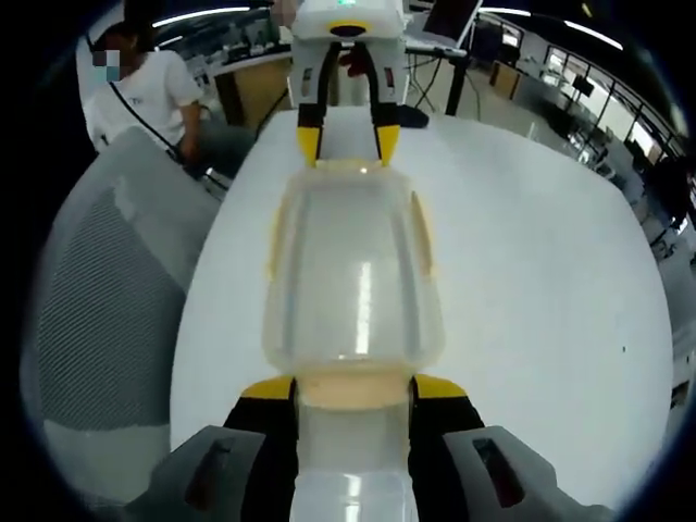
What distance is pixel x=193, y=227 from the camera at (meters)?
0.227 m

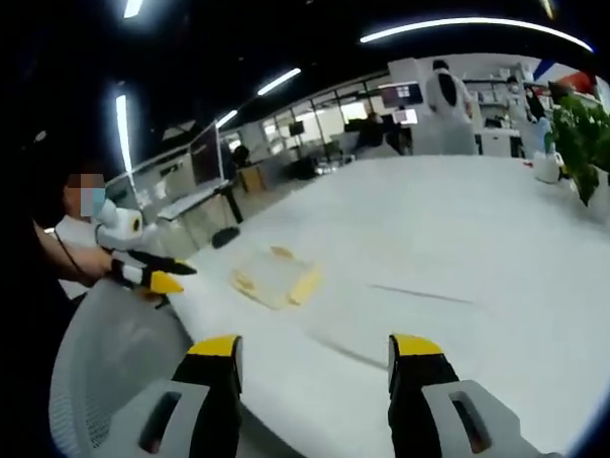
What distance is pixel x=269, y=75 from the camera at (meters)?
3.787 m

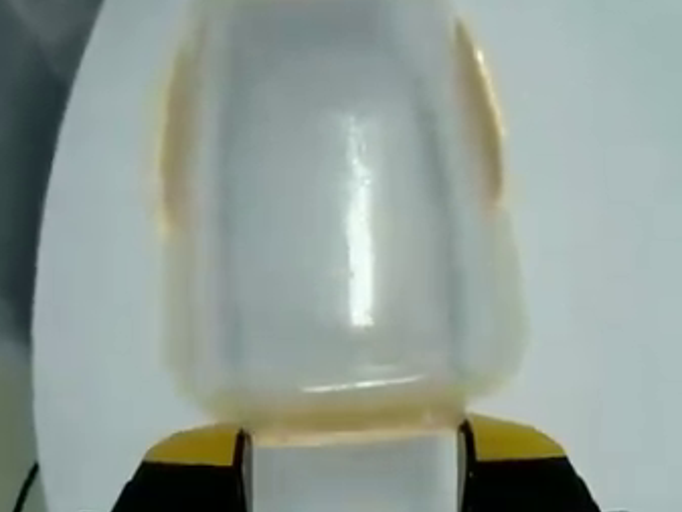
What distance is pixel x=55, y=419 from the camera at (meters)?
0.187 m

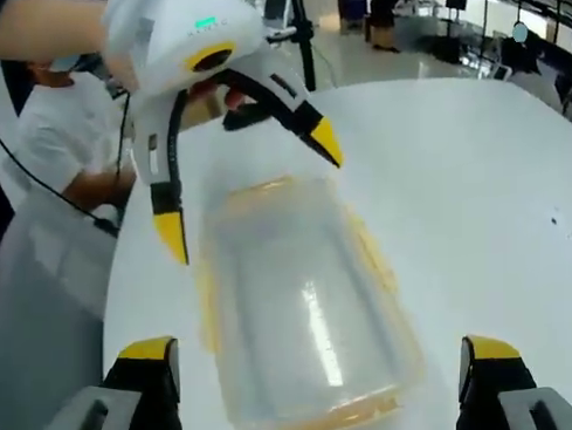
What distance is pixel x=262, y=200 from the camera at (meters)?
0.303 m

